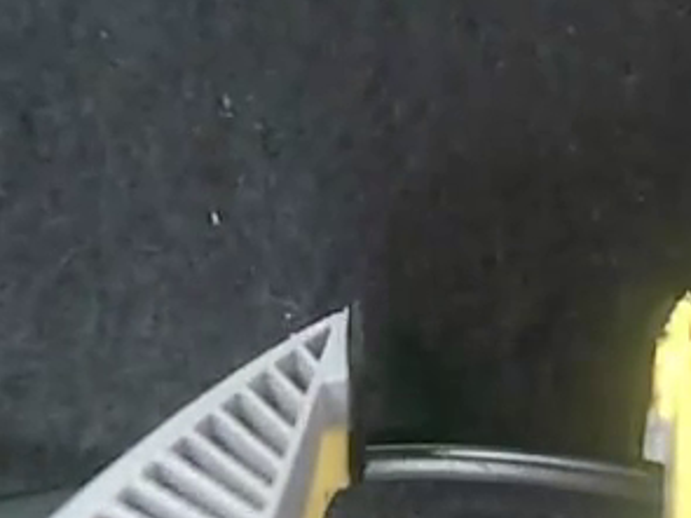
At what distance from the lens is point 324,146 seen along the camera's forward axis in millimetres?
130

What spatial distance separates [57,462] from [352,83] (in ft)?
0.197

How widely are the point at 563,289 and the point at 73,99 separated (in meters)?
0.064

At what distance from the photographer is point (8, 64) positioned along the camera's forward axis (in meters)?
0.132

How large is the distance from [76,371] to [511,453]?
2.16 inches

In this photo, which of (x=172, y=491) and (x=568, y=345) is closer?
(x=172, y=491)

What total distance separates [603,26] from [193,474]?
69 millimetres

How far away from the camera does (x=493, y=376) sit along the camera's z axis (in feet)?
0.437

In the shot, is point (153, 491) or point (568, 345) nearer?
point (153, 491)

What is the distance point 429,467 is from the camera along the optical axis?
0.134 meters

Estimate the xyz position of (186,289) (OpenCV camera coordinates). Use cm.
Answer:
(-1.9, 0.4, 13.5)

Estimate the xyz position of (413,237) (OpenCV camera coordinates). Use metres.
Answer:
(0.008, -0.003, 0.131)

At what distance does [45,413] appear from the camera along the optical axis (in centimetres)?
13.9

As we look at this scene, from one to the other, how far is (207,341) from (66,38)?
0.040 m

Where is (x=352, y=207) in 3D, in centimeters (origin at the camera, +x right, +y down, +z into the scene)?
(0.1, -0.6, 13.1)

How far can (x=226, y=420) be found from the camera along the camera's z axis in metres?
0.109

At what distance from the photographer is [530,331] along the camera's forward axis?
0.132 meters

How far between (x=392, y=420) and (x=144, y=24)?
0.057m

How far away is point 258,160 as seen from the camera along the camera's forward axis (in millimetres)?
131

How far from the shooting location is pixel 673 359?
113mm

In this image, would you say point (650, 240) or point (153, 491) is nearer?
point (153, 491)
